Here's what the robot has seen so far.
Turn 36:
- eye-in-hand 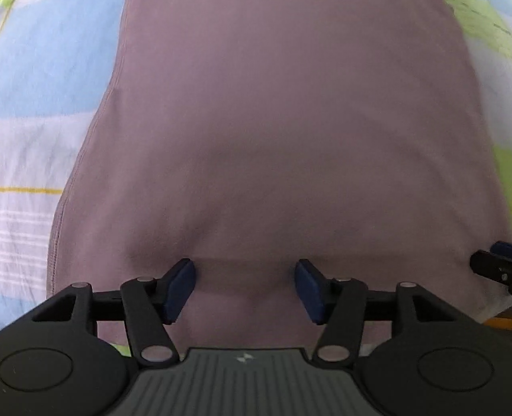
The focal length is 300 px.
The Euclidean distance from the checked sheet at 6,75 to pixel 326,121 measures 26.5 cm.
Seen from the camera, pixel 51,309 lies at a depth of 7.6 cm.
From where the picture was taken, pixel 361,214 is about 17.6 cm away.
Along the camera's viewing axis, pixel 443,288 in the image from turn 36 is 17.7 cm out.
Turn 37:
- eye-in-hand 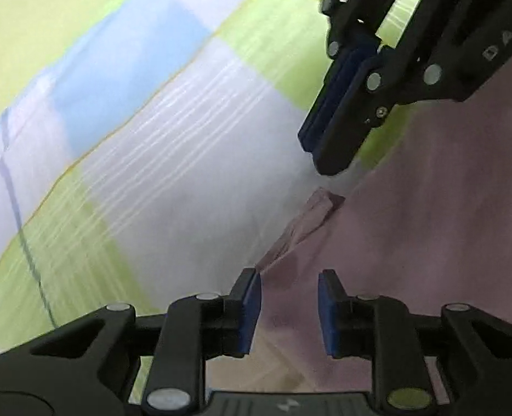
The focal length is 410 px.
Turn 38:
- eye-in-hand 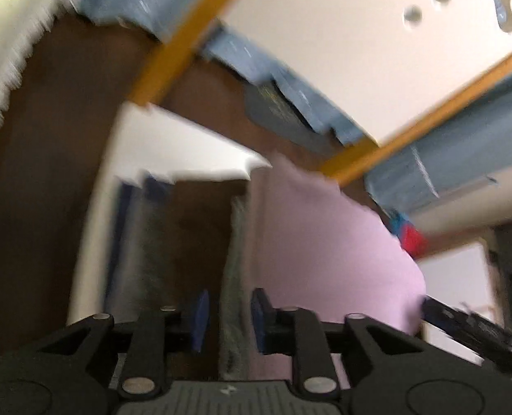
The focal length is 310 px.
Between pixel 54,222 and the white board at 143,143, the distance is 42.2 cm.
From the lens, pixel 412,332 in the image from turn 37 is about 8.3 cm away.
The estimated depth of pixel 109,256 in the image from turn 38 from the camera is 26.9 cm.
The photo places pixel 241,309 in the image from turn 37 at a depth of 10.7 cm.
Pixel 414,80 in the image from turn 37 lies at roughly 12.7 cm from the camera.
